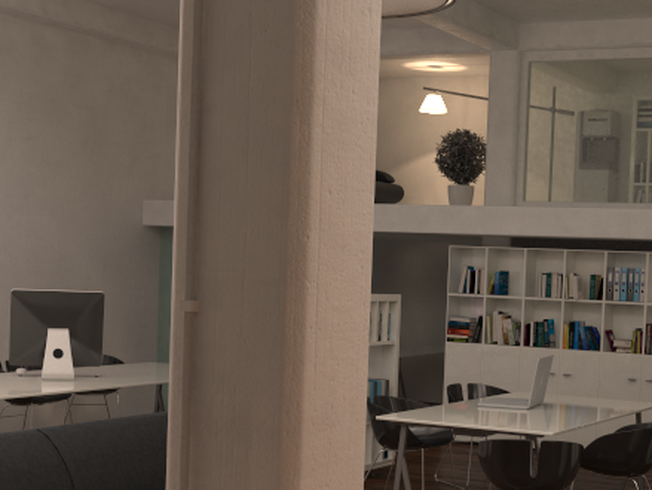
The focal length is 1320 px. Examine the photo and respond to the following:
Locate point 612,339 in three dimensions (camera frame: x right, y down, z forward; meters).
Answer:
(3.44, 1.13, 15.58)

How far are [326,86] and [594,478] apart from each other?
11.2 m

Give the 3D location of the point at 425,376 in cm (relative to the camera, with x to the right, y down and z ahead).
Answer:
(164, 216, 2160)

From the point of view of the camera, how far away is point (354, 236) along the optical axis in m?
3.52

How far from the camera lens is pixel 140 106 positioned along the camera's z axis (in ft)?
60.5

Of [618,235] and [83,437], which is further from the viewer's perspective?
[618,235]

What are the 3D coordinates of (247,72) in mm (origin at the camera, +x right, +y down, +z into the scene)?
(-193, -432, 3385)

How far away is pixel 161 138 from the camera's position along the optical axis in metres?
18.8

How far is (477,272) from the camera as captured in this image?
1645cm

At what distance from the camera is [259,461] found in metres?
3.33

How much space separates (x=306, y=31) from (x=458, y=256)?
1357 cm

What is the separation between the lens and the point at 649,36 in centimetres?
1583

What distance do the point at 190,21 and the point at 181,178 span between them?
402 millimetres

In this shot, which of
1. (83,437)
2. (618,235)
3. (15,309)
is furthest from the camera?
(618,235)

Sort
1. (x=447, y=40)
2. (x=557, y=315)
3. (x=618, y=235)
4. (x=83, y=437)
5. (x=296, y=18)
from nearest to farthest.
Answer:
1. (x=296, y=18)
2. (x=83, y=437)
3. (x=618, y=235)
4. (x=557, y=315)
5. (x=447, y=40)

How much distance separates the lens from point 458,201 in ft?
58.1

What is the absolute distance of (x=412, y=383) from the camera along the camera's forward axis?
21723 millimetres

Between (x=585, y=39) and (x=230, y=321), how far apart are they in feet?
44.6

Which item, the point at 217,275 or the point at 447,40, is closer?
the point at 217,275

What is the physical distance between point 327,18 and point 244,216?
54 cm

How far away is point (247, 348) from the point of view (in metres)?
3.36

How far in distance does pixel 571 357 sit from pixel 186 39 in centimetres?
1278
